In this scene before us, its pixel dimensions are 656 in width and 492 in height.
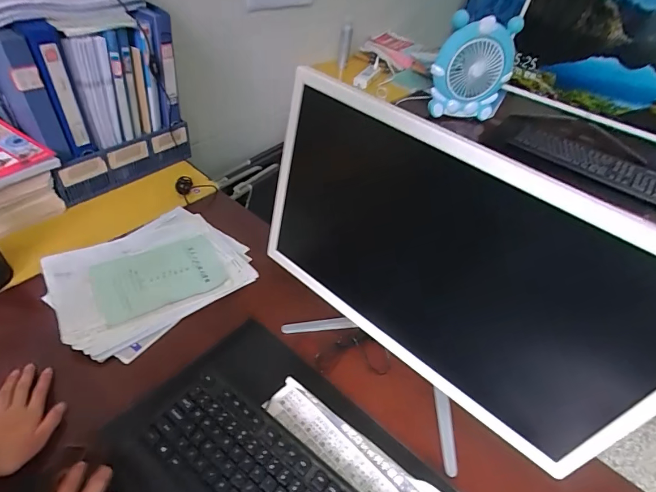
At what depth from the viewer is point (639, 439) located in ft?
4.68

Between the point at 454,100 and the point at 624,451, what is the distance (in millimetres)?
1399

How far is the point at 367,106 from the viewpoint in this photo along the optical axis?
45.4 cm

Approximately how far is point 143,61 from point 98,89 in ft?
0.34

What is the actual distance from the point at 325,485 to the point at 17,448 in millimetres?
378

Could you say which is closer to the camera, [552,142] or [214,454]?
[214,454]

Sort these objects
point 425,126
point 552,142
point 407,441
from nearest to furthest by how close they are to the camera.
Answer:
point 425,126 → point 407,441 → point 552,142

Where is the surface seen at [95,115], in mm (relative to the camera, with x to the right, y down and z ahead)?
(-459, -256, 770)

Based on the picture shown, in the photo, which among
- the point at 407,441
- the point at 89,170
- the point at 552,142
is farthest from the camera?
the point at 552,142

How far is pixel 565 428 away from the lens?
43.4 cm

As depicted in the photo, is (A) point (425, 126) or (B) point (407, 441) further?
(B) point (407, 441)

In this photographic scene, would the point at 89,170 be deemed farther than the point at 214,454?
Yes

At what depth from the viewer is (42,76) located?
0.67 m

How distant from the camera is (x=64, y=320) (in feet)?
1.97

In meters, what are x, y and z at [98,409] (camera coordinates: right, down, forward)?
(-0.434, 0.310, 0.715)

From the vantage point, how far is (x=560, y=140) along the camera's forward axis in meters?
1.35

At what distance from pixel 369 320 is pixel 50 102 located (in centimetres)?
68.1

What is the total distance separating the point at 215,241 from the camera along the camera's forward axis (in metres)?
0.79

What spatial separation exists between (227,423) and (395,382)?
0.884 feet

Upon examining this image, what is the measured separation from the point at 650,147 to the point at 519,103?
474 millimetres

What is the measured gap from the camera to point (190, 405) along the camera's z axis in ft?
1.74

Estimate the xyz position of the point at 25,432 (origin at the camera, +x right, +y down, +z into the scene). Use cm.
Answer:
(-37.9, 23.4, 47.0)

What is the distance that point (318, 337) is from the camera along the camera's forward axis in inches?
26.32
